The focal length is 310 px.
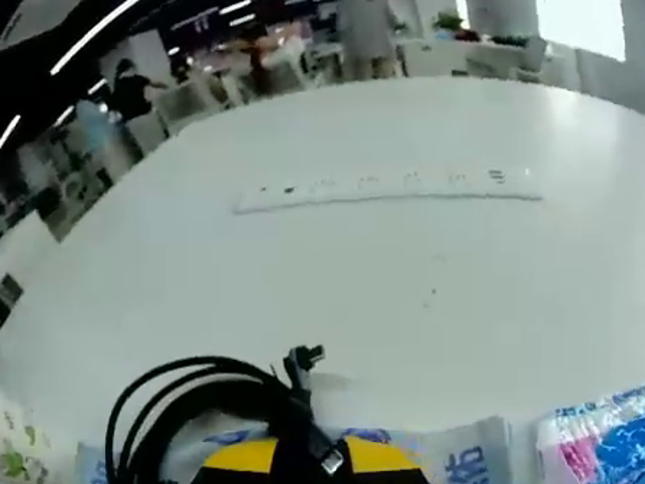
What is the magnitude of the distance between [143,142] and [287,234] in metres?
3.215

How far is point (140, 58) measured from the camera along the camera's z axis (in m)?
3.594

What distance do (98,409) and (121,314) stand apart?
0.306ft

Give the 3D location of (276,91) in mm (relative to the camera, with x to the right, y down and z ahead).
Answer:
(-313, -1106, 2021)

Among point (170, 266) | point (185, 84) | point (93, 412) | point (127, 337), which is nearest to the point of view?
point (93, 412)

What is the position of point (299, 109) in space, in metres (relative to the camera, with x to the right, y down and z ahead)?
(-0.044, -0.283, 0.604)

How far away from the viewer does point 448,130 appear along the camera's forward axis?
1.176ft

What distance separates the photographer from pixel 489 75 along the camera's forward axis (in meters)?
2.393

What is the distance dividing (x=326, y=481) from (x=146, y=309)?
0.659 feet

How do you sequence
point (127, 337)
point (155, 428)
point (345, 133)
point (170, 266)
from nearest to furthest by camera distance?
point (155, 428) → point (127, 337) → point (170, 266) → point (345, 133)

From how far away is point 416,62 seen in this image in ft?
7.826

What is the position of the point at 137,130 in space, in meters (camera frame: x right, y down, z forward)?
(-1.846, -1.234, 2.595)

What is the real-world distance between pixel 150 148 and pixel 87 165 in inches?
55.76

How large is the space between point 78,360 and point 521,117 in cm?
63.5

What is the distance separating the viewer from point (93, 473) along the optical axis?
0.091m

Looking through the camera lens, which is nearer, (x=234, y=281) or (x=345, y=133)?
(x=234, y=281)

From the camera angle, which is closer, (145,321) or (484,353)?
(484,353)

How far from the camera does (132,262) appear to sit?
0.284 metres

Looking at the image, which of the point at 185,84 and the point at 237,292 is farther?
the point at 185,84

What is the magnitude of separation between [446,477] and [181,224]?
0.328 m

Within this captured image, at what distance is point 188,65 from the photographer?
2.080 metres

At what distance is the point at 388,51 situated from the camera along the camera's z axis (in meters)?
2.144

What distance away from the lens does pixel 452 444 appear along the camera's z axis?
0.092 meters
